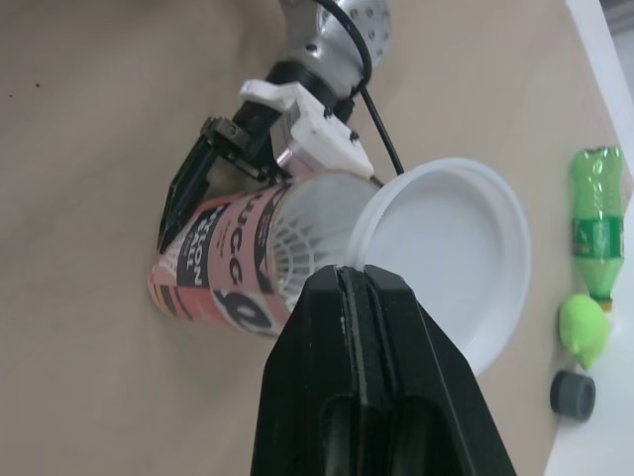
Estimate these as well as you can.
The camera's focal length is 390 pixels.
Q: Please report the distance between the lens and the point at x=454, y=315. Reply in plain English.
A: It's about 0.131m away.
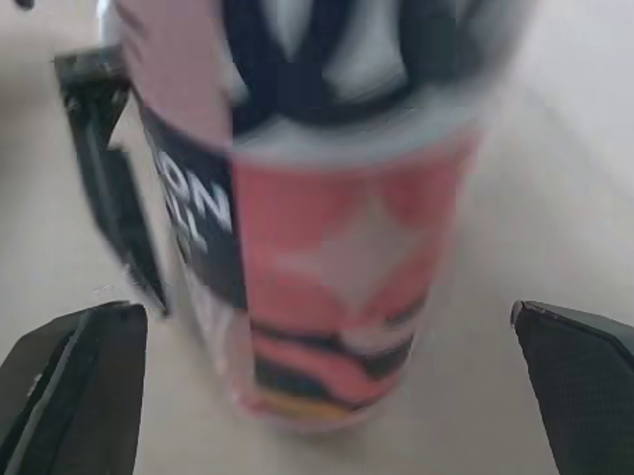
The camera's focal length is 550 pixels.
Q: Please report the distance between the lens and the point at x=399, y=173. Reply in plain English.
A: It's about 0.083m away.
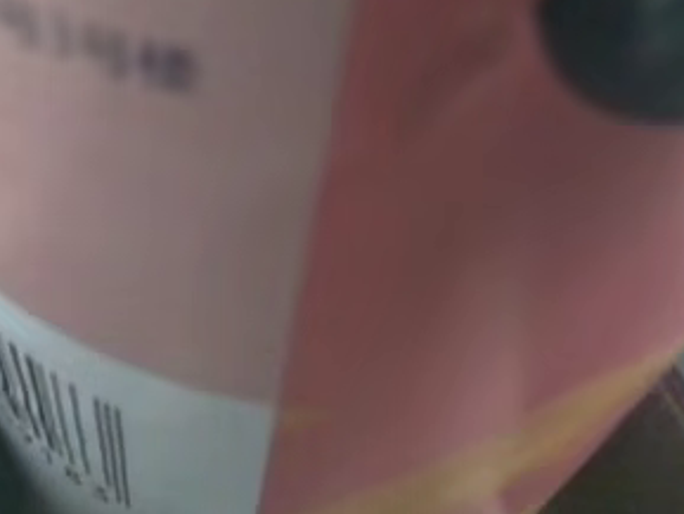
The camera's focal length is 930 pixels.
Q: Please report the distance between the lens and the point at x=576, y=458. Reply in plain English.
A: It's about 0.067m away.
